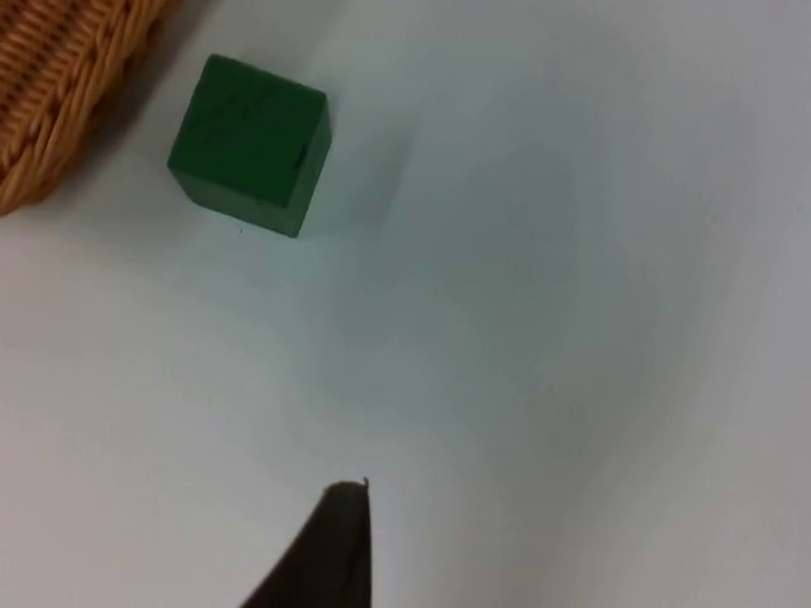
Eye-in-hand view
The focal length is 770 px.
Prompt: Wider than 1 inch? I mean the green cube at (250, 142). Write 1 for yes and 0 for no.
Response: 1

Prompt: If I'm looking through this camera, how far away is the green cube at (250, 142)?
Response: Roughly 29.9 centimeters from the viewpoint.

